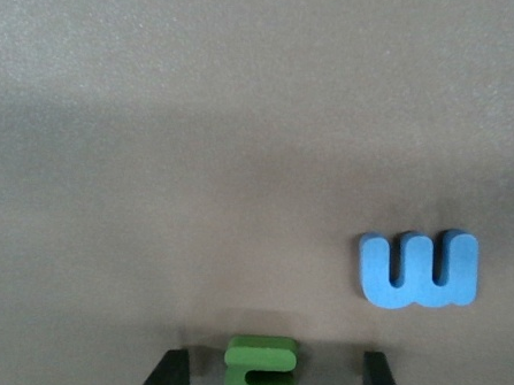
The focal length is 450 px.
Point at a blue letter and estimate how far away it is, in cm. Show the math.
Pixel: (419, 270)
Endpoints: (359, 270), (477, 267)
Size in pixels = sqrt((477 - 359)^2 + (270 - 267)^2) = 118 px
Physical size: about 3.7 cm
Depth = focal length * physical size / size in pixels = 450 * 3.7 / 118 = 14.1 cm
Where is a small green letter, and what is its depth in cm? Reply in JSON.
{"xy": [262, 372], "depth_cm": 15.5}
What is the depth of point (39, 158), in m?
0.141
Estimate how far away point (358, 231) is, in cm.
14.5
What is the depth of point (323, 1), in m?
0.130
